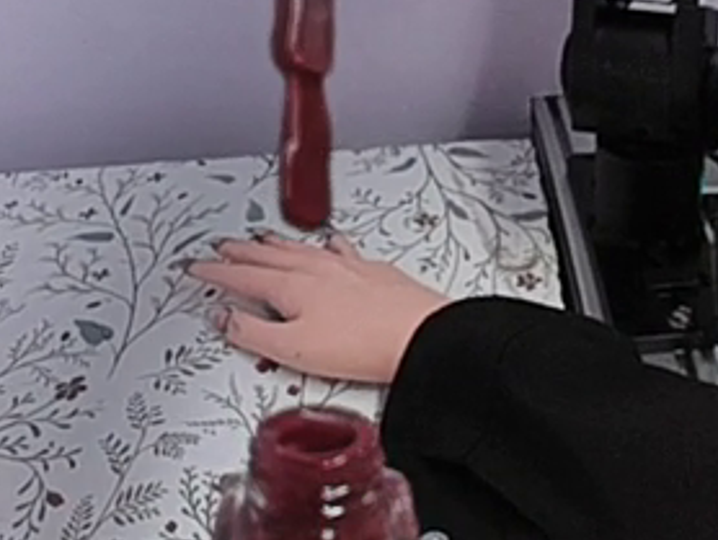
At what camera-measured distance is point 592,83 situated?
410 mm

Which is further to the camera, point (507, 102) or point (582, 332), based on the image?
point (507, 102)

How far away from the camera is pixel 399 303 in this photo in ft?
1.400

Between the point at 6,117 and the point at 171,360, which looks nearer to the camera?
the point at 171,360

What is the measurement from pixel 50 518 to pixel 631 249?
0.324m

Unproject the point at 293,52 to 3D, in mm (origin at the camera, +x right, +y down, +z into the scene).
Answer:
(-5, -16, 63)

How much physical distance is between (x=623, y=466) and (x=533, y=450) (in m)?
0.038

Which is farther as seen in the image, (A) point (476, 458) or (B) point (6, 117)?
(B) point (6, 117)

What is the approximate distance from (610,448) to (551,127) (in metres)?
0.365

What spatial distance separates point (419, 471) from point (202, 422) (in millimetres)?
111

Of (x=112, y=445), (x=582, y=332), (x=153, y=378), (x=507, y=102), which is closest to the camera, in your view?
(x=582, y=332)

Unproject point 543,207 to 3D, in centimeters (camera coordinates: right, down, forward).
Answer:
(11.6, -3.8, 54.5)

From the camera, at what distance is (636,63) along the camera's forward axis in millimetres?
396

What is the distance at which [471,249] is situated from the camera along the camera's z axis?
512mm

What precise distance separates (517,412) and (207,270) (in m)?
0.214

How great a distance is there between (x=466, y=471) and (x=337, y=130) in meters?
0.406

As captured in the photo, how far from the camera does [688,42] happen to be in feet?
1.254

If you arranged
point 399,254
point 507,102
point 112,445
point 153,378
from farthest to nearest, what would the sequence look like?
point 507,102 → point 399,254 → point 153,378 → point 112,445

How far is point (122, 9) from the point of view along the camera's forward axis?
654 mm

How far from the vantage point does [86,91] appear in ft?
2.282

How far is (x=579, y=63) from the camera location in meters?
0.410

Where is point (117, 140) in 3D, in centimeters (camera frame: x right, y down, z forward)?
(-20.4, -10.7, 71.8)

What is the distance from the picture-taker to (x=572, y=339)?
362 millimetres
